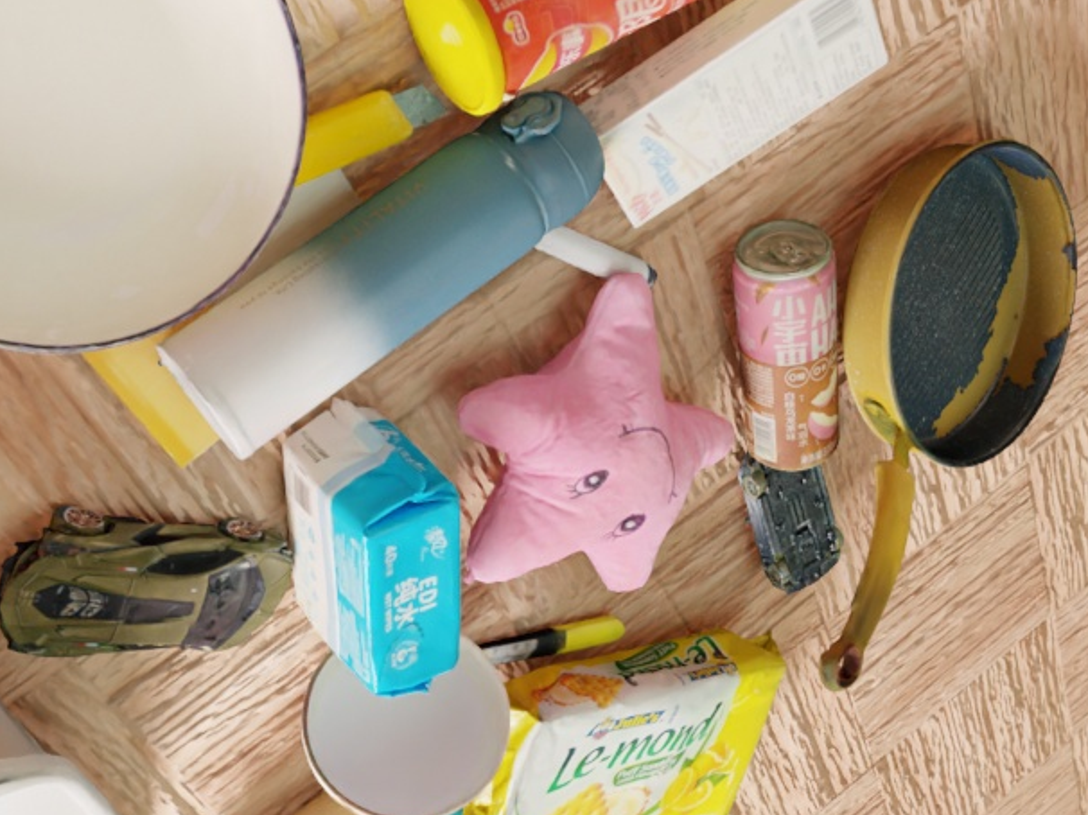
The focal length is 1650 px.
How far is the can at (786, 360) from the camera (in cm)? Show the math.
Opposite edges: (781, 218), (795, 471)
Actual size across the view ≈ 14.8 cm
Apparent size = √((795 - 781)² + (471 - 218)²) = 253 px
Distance from the camera = focal length × actual size / apparent size = 1650 × 14.8 / 253 = 96.5 cm
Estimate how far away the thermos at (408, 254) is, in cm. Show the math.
Opposite edges: (199, 412), (601, 148)
Actual size across the view ≈ 21.9 cm
Apparent size = √((601 - 199)² + (412 - 148)²) = 481 px
Distance from the camera = focal length × actual size / apparent size = 1650 × 21.9 / 481 = 75.1 cm
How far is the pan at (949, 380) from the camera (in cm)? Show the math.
Opposite edges: (890, 180), (859, 676)
Actual size across the view ≈ 29.1 cm
Apparent size = √((890 - 859)² + (676 - 180)²) = 497 px
Distance from the camera = focal length × actual size / apparent size = 1650 × 29.1 / 497 = 96.6 cm
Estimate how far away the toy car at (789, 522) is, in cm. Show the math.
Opposite edges: (745, 452), (785, 593)
Actual size across the view ≈ 9.4 cm
Apparent size = √((785 - 745)² + (593 - 452)²) = 147 px
Distance from the camera = focal length × actual size / apparent size = 1650 × 9.4 / 147 = 105.5 cm
